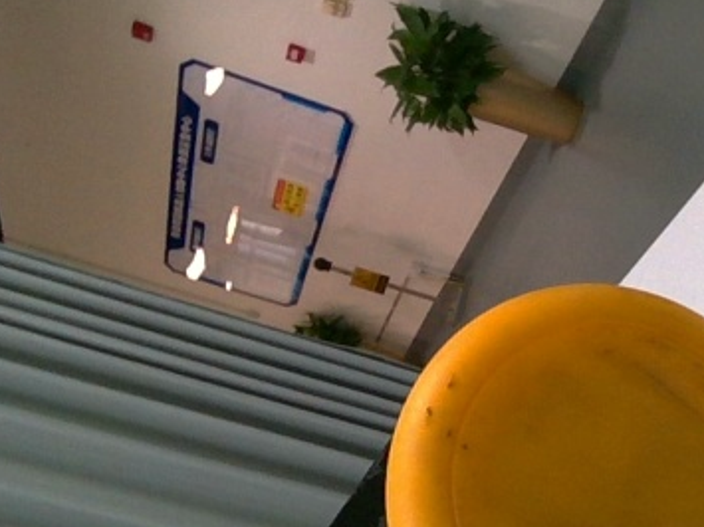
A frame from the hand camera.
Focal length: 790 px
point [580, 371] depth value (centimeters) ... 7.0
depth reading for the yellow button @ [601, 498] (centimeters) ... 6.6
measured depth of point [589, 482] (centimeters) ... 6.7
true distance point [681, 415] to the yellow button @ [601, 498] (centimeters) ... 1.1
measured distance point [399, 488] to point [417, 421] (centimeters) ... 0.6
